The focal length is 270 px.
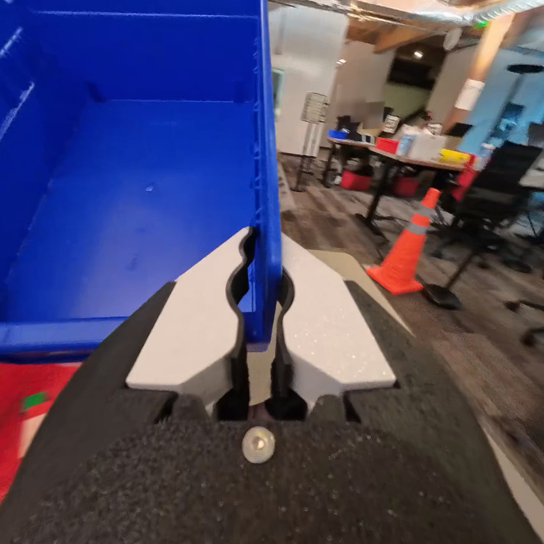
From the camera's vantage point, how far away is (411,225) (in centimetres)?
180.9

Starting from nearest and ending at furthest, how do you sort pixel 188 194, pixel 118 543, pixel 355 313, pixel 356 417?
pixel 118 543, pixel 356 417, pixel 355 313, pixel 188 194

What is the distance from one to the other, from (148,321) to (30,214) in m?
0.221

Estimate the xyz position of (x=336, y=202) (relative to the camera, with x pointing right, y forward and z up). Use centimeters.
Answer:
(87.3, 370.9, 97.6)

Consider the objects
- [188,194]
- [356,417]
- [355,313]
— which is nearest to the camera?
[356,417]

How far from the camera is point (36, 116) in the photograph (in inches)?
8.68

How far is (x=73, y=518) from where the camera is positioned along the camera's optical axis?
43 millimetres

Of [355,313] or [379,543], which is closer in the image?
[379,543]

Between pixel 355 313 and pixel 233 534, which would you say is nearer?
pixel 233 534

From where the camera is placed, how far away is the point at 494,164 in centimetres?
212.7

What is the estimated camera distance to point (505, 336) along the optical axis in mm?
1714

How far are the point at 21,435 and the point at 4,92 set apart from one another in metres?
0.341

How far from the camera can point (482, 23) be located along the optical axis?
13.810ft

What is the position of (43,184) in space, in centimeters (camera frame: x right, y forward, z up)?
(-20.0, 22.7, 7.8)

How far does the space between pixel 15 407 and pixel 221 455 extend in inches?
16.40

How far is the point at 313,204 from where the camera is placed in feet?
11.281

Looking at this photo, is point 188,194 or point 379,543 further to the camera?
point 188,194

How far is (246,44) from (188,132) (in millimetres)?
100

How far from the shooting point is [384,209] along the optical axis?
3729 mm

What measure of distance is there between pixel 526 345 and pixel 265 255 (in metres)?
2.191

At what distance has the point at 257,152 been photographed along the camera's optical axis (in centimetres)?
17.4

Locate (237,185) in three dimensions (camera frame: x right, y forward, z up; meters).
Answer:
(-0.032, 0.244, 0.081)

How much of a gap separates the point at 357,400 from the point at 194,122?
0.305 meters
